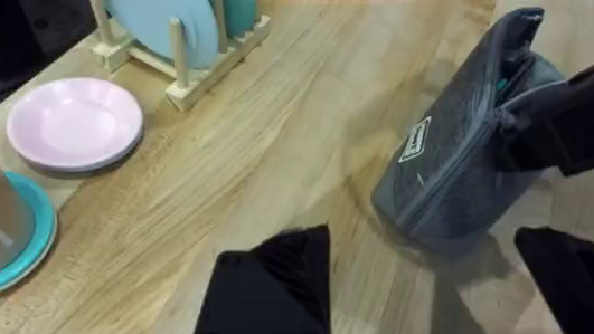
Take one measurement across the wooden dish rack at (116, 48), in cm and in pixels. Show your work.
Actual span ≈ 6.5 cm
Edge pixels: (180, 21), (180, 110)
Apparent span = 110 − 21 = 89 px
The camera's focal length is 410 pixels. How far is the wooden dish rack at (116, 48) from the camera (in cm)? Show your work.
Distance from the camera = focal length × actual span / apparent span = 410 × 6.5 / 89 = 29.9 cm
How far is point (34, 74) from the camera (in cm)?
127.0
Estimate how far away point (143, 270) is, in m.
0.245
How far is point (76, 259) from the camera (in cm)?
24.1
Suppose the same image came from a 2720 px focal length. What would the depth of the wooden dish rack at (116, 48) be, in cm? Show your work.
Distance from the camera = focal length × actual span / apparent span = 2720 × 6.5 / 89 = 198.7 cm
